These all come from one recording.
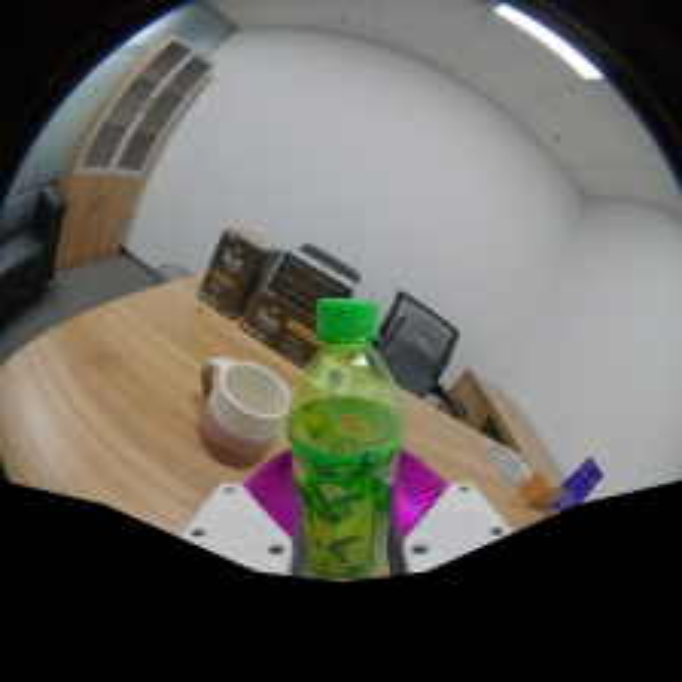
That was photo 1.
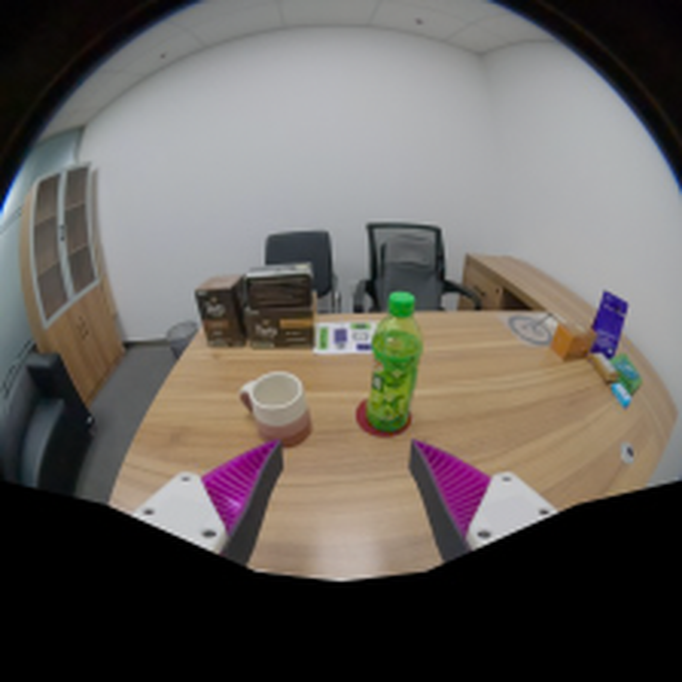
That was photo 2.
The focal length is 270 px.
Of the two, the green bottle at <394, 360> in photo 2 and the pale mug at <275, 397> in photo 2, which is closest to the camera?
The green bottle
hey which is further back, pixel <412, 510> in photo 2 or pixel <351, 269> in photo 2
Pixel <351, 269> in photo 2
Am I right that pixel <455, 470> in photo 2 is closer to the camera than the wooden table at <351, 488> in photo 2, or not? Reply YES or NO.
YES
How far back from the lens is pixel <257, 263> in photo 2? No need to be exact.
1.7 m
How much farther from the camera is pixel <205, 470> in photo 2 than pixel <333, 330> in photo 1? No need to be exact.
0.2 m
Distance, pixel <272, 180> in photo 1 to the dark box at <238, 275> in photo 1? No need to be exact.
1.4 m
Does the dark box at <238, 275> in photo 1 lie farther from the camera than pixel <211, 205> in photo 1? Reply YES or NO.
NO
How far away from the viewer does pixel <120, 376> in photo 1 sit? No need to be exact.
0.2 m
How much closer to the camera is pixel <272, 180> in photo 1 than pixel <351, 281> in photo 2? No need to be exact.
0.4 m
